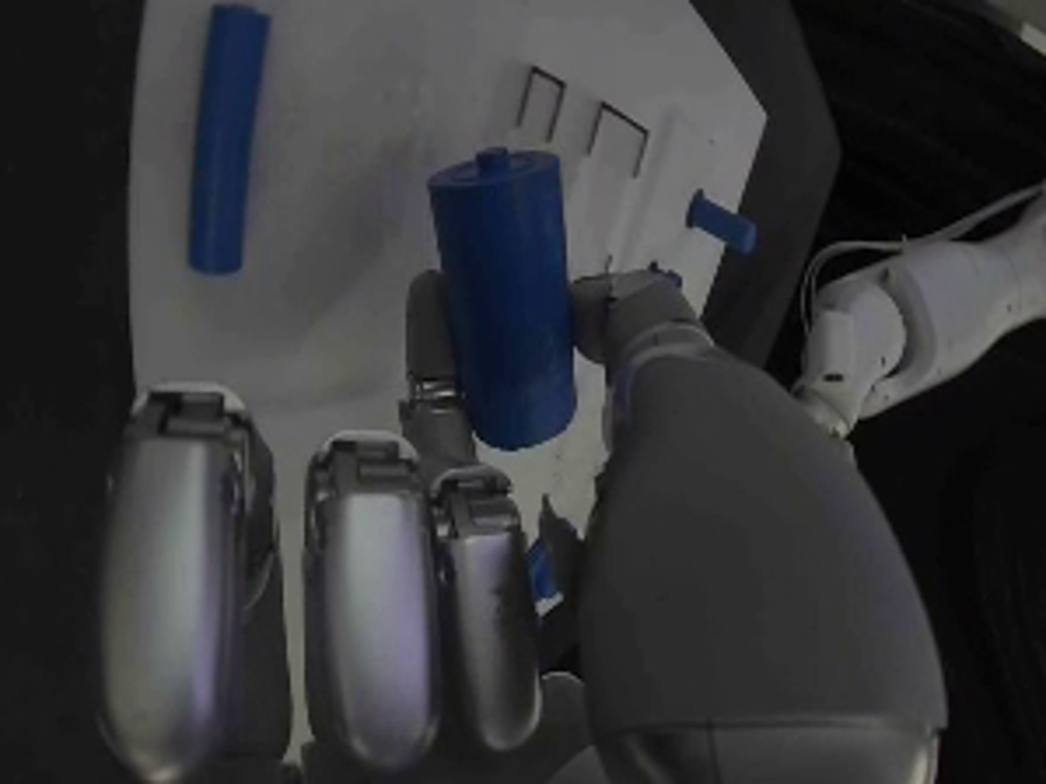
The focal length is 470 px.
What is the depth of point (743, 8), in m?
0.245
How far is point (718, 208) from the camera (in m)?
0.265
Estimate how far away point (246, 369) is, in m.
0.125
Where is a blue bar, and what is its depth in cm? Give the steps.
Location: (225, 141)
Opposite edges: (209, 275), (239, 3)
Apparent size = √((239 - 209)² + (275 - 3)²) = 274 px
Real size ≈ 5.1 cm
Depth = focal length × real size / apparent size = 470 × 5.1 / 274 = 8.7 cm
